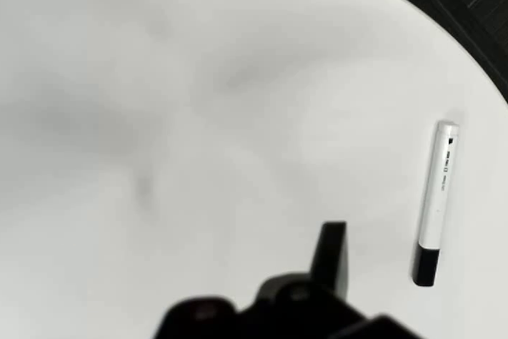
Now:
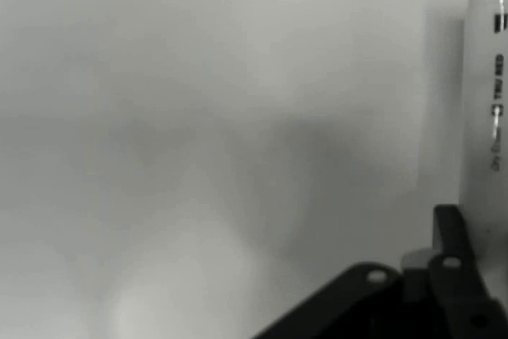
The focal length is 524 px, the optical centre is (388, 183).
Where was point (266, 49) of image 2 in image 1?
[369, 151]
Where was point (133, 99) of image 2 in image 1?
[309, 166]
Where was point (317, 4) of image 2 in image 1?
[393, 136]
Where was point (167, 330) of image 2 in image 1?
[300, 267]
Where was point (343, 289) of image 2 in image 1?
on the gripper
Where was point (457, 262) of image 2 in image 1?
on the gripper
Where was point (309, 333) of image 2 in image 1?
on the gripper
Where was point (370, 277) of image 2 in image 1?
on the gripper
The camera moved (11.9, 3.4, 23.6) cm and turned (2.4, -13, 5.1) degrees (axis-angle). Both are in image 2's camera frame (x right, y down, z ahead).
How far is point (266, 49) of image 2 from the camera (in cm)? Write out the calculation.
In image 1: (369, 151)
Lens distortion: small
With the camera's turn undone = (369, 151) rotated by (-2.4, 13, -5.1) degrees = (487, 169)
Shift in x = 487 - 266 = 221 px
Pixels from centre = 487 - 388 = 99 px
Depth = (focal length × move right - pixels from centre × move ahead) / shift = (524 × 11.9 - 99 × 23.6) / 221 = (6235.6 - 2336.4) / 221 = 3899.2 / 221 = 17.6 cm
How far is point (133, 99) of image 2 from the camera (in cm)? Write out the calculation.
In image 1: (309, 166)
Lens distortion: small
With the camera's turn undone = (309, 166) rotated by (-2.4, 13, -5.1) degrees = (428, 190)
Shift in x = 428 - 133 = 295 px
Pixels from centre = 428 - 388 = 40 px
Depth = (focal length × move right - pixels from centre × move ahead) / shift = (524 × 11.9 - 40 × 23.6) / 295 = (6235.6 - 944) / 295 = 5291.6 / 295 = 17.9 cm
